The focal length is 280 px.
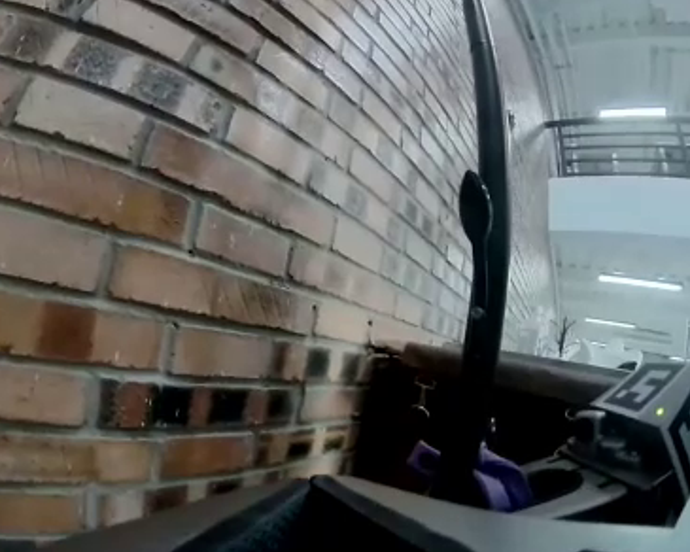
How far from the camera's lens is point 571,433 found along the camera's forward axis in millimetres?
236

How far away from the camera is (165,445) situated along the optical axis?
22.2 cm

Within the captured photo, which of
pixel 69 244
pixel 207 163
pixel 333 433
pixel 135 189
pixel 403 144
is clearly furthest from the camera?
pixel 403 144

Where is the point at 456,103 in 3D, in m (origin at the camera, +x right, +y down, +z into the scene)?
(0.328, -0.513, 0.792)

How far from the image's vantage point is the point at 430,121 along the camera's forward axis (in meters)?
0.65

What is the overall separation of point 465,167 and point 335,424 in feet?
2.56

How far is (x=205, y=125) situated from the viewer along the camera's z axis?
27.0 cm

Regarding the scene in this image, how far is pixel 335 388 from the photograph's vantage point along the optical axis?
1.349 ft

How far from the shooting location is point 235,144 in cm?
29.6

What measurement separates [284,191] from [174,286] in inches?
6.81

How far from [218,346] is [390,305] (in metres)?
0.33

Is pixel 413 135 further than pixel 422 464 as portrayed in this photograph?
Yes

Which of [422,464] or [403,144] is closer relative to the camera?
[422,464]

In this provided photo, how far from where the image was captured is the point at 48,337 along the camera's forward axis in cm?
15.8

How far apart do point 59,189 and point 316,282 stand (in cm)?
30.0

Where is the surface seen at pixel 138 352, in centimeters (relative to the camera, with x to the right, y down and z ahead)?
(-18.9, 6.4, 21.5)

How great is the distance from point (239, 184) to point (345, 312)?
0.23 meters

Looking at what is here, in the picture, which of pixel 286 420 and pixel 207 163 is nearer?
pixel 207 163

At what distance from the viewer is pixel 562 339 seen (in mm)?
3046

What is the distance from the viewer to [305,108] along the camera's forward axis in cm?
37.2

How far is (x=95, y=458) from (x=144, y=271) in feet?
0.61

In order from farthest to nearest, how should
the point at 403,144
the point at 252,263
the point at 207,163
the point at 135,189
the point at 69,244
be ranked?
the point at 403,144
the point at 252,263
the point at 207,163
the point at 135,189
the point at 69,244

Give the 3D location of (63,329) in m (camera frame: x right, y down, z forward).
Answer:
(-0.231, 0.033, 0.168)
